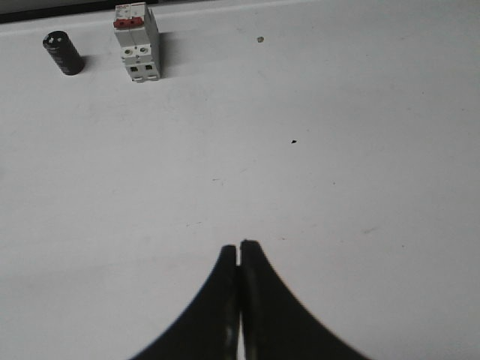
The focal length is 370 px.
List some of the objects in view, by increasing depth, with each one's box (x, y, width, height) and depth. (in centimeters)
- gray circuit breaker: [113, 2, 47, 80], 41.2 cm
- black cylinder: [43, 31, 42, 44], 43.7 cm

